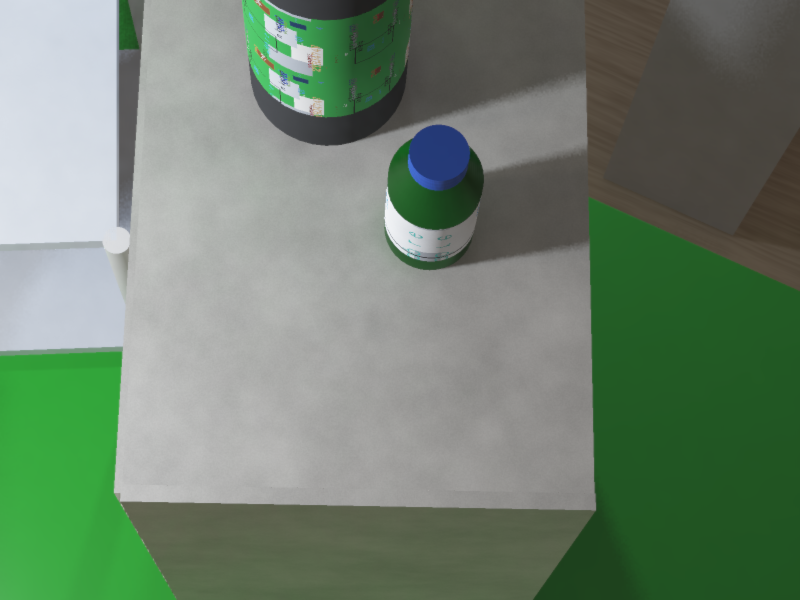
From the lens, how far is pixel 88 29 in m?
1.344

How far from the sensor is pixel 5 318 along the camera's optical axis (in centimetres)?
155.4

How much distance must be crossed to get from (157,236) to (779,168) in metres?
1.776

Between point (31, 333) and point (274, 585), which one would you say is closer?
point (274, 585)

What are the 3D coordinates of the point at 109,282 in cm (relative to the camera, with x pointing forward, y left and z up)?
(156.7, 25.2, 1.5)

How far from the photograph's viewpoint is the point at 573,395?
3.171ft

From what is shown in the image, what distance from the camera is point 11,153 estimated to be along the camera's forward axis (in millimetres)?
1312

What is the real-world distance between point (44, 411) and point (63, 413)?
1.6 cm

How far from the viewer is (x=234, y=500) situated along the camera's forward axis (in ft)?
3.093

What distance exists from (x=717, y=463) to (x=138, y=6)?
630 mm

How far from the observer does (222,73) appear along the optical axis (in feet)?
3.336

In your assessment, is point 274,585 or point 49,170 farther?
point 49,170

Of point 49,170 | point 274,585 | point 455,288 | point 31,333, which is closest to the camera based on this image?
point 455,288

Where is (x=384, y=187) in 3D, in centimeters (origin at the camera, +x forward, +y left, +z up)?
(99.9, 0.9, 6.2)

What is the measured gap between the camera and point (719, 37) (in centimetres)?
209.9

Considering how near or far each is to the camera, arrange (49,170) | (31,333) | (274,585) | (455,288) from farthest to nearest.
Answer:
(31,333) → (49,170) → (274,585) → (455,288)

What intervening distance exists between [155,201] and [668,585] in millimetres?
702

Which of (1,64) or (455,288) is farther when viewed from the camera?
(1,64)

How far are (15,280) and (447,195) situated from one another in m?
0.754

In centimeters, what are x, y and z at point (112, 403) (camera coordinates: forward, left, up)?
(155.0, 24.7, -8.9)

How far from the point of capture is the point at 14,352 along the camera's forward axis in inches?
61.10

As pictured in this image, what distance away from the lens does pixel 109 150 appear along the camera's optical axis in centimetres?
131.5

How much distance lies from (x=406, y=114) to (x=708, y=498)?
0.649 meters
